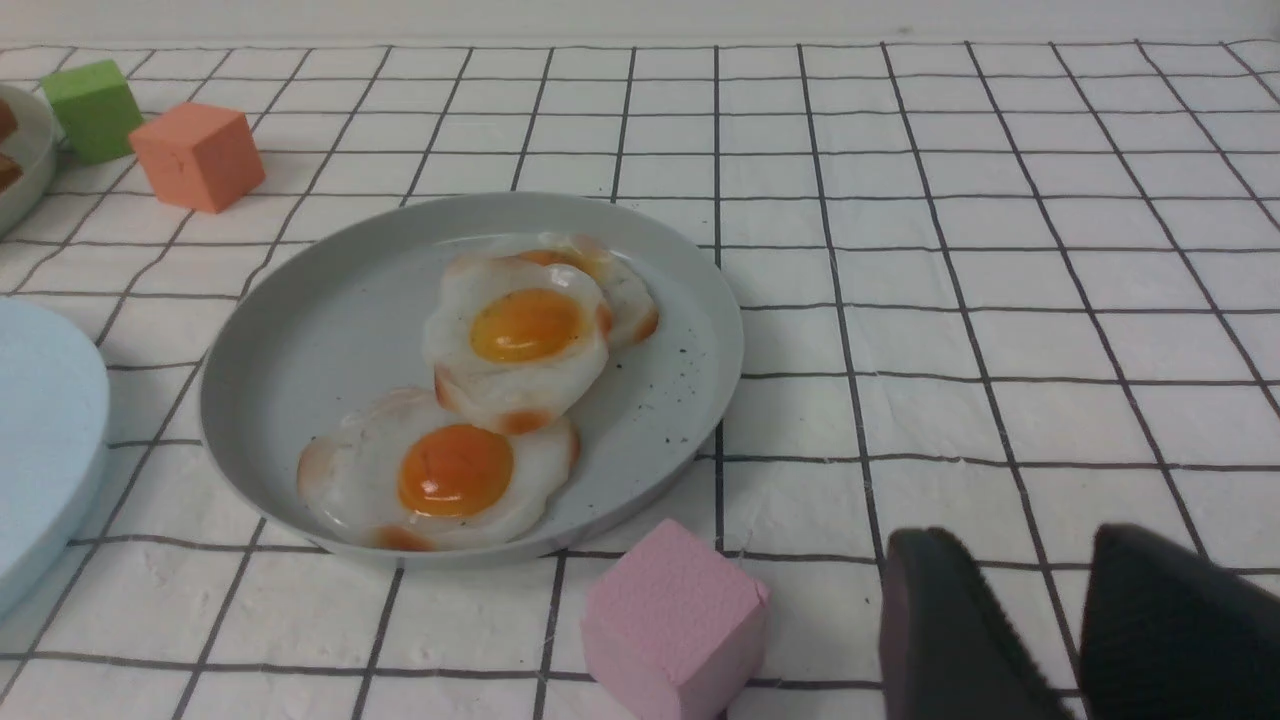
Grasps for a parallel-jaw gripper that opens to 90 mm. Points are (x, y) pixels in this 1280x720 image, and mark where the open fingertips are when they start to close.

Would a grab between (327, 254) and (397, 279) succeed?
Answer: Yes

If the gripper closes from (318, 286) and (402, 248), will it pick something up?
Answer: No

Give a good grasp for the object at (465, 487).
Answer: [[394, 372], [629, 373]]

